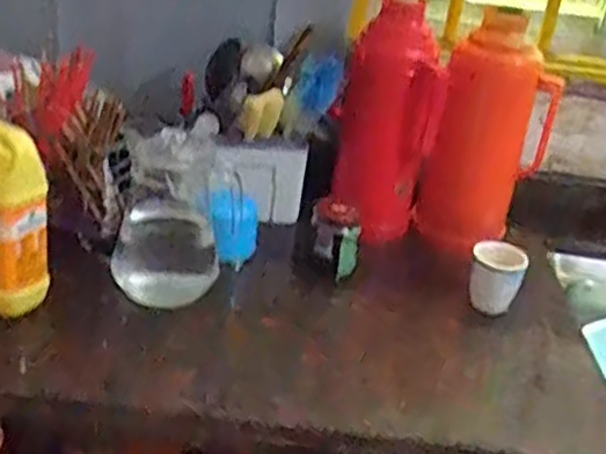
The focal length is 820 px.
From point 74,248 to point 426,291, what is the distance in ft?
1.486

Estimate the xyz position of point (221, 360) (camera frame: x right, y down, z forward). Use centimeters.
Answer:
(-9.5, 15.6, 95.5)

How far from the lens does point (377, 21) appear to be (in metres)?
1.067

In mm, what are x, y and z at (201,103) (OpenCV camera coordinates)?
(-138, -167, 1110)

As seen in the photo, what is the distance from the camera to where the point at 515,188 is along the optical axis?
4.168 ft

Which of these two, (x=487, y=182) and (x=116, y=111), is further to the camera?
(x=487, y=182)

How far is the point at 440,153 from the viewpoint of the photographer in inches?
48.68

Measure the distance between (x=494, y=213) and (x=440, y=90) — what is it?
0.297 meters

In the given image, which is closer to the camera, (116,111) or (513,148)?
(116,111)

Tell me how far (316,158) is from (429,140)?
0.163 m

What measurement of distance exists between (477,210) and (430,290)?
10.26 inches

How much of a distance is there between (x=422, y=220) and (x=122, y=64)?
510 mm

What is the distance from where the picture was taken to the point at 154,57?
1.188 meters

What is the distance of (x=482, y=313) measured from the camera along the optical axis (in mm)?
1085

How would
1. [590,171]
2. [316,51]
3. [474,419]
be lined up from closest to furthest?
[474,419] → [316,51] → [590,171]

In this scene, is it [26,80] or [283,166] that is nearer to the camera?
[26,80]

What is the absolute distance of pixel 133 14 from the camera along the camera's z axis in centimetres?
117.5

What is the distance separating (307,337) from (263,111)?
30.0 centimetres

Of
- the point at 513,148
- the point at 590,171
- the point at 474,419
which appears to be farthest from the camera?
the point at 590,171

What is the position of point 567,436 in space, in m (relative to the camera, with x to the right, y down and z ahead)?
(0.300, 0.238, 0.943)

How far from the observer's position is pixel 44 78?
1.011 m

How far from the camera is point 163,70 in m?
1.188

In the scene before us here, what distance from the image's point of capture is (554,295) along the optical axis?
1.099 metres
